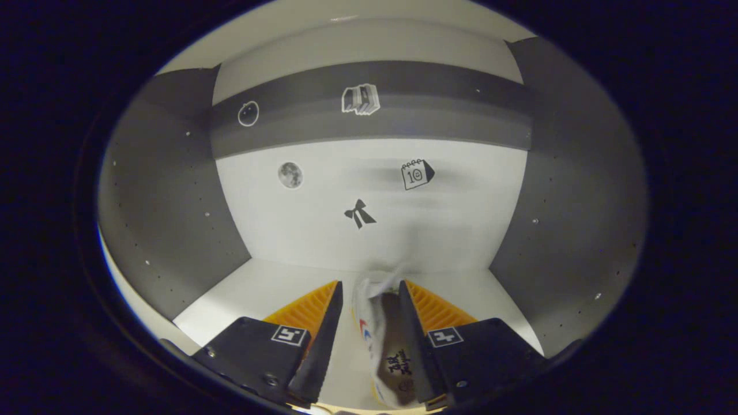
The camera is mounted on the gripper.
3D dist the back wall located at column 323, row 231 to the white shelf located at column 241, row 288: 20 cm
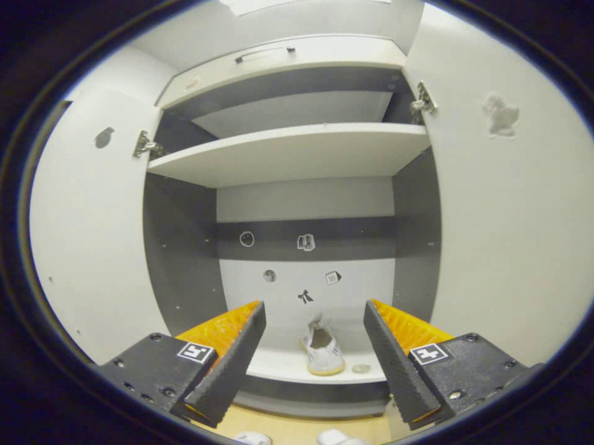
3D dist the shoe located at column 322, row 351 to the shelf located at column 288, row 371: 10 cm
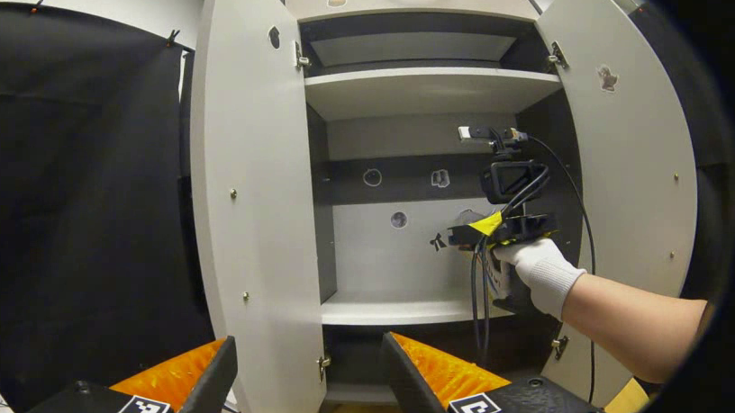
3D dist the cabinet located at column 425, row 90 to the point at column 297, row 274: 41 cm
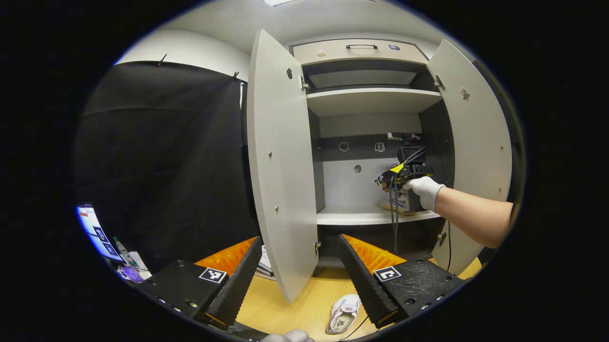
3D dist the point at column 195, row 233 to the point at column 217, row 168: 48 cm
